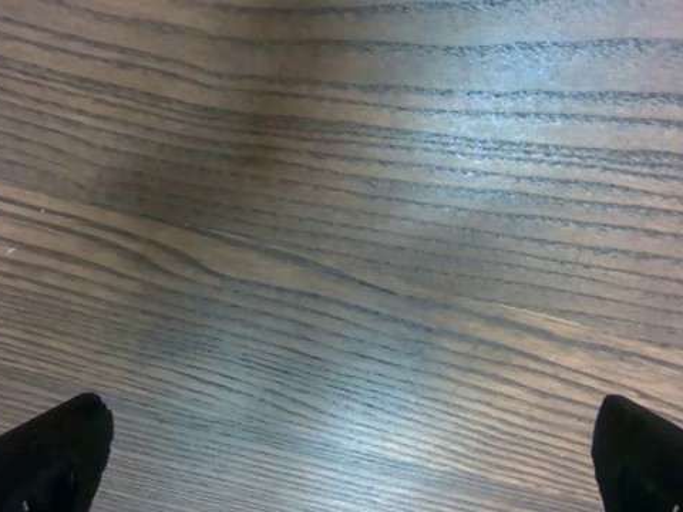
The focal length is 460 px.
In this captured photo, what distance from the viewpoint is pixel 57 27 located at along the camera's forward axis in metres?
0.138

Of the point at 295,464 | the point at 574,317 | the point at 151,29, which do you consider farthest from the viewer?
the point at 295,464

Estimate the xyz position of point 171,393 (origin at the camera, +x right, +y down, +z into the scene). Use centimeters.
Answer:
(-6.4, 5.2, 17.5)

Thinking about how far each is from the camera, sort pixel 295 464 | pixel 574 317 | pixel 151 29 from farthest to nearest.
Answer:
pixel 295 464 > pixel 574 317 > pixel 151 29

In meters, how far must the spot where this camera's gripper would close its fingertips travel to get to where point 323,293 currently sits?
0.069

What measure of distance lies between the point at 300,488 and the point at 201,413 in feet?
0.168

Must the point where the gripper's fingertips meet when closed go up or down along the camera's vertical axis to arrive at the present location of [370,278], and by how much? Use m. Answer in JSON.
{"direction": "up", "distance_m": 0.026}

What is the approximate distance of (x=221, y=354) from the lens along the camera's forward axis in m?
0.169

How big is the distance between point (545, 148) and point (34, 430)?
5.73 inches

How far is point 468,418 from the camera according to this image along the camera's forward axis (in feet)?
0.568

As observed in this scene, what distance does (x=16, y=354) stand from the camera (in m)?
0.173

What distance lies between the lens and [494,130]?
14.2 centimetres

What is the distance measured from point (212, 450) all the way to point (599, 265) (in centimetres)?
15.9

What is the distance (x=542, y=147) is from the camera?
0.468 feet

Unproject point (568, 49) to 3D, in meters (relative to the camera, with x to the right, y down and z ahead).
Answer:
(0.066, -0.061, 0.134)

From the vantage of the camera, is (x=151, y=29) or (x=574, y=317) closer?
(x=151, y=29)

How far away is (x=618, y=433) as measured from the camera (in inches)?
3.18

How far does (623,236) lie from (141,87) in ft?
0.528

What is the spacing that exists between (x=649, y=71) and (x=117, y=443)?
0.170 metres

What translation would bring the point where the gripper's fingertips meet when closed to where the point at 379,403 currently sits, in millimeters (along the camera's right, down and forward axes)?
(14, 21, 77)

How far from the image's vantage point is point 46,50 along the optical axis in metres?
0.140

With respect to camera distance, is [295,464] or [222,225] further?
[295,464]

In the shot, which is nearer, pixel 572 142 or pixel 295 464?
pixel 572 142

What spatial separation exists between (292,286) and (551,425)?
111mm

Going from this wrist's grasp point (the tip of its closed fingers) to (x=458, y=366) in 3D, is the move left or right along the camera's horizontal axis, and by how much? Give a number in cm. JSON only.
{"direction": "right", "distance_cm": 4.2}

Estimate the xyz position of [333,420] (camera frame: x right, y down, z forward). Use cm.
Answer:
(-0.3, 6.3, 17.6)

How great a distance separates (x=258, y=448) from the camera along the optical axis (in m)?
0.181
